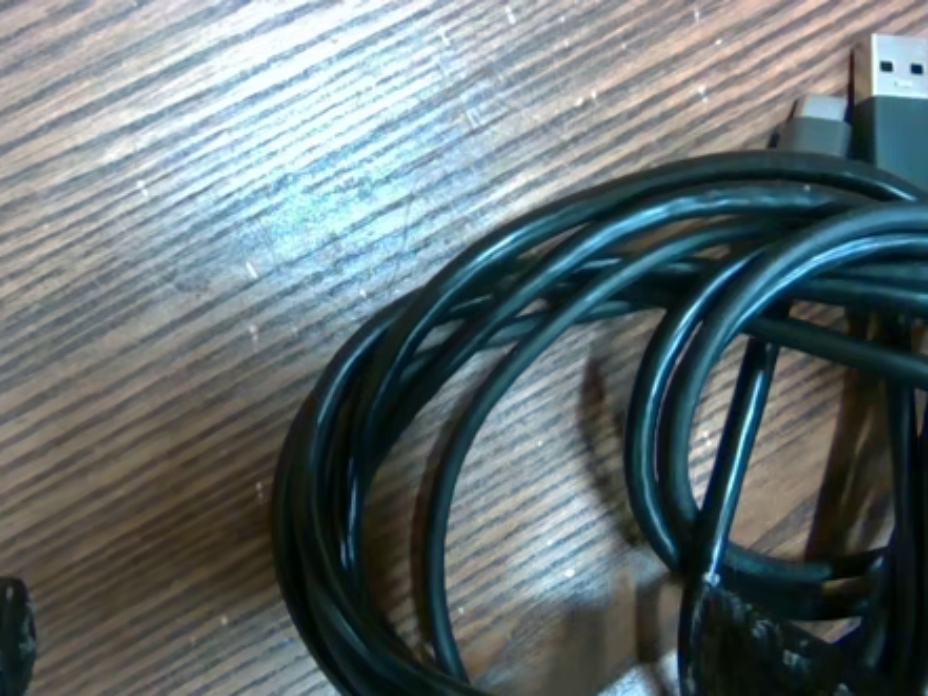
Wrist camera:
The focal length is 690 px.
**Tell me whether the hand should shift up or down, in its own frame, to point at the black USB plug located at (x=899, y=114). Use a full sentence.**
In the tool frame, pointing straight at the black USB plug located at (x=899, y=114) requires the gripper to move up.

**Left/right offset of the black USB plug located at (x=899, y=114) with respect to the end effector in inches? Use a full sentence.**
Measured left/right from the fingertips, the black USB plug located at (x=899, y=114) sits 3.8 inches to the right.

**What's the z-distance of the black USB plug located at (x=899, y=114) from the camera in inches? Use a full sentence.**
The distance from the camera to the black USB plug located at (x=899, y=114) is 4.8 inches.

